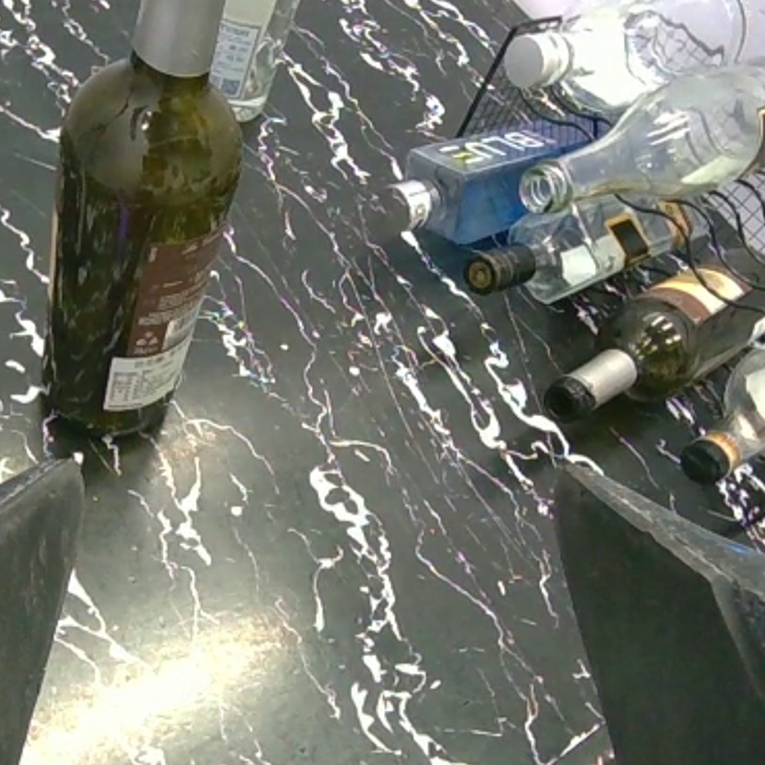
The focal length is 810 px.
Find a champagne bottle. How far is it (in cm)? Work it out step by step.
Location: (677, 331)
Edges: (637, 296), (689, 383)
Size in pixels = √((689 - 637)² + (383 - 296)²) = 101 px
True size ≈ 7.0 cm
Depth = focal length × true size / size in pixels = 810 × 7.0 / 101 = 56.1 cm
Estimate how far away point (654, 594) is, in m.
0.11
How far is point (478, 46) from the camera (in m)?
0.86
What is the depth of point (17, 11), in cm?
64.3
